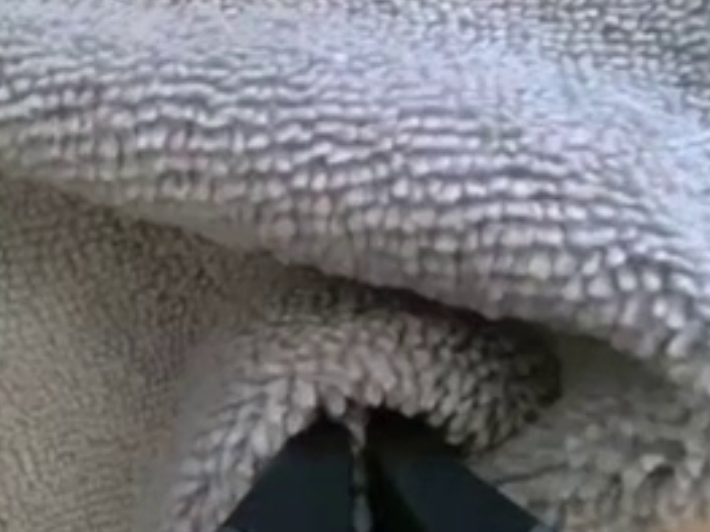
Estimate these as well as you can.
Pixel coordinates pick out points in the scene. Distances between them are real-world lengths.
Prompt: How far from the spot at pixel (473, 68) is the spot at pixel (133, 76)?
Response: roughly 4.3 centimetres

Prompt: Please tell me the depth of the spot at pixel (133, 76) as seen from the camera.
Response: roughly 10.9 centimetres

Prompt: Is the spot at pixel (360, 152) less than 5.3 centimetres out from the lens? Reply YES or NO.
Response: NO

